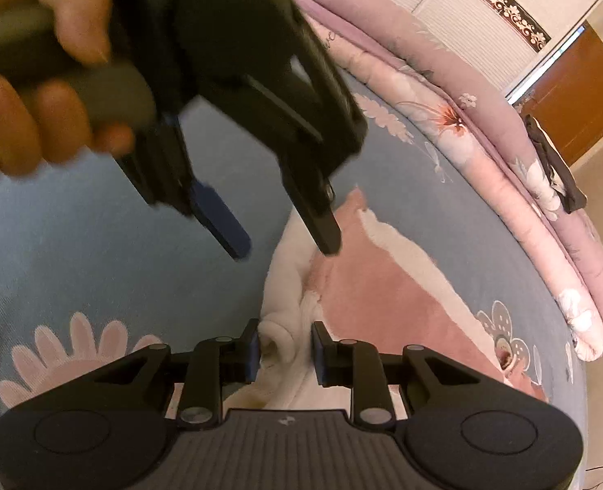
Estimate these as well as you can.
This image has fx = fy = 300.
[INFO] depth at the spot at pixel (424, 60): 505 mm
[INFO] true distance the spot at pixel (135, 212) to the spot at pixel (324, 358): 166 mm
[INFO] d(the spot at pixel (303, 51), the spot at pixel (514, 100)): 2329 mm
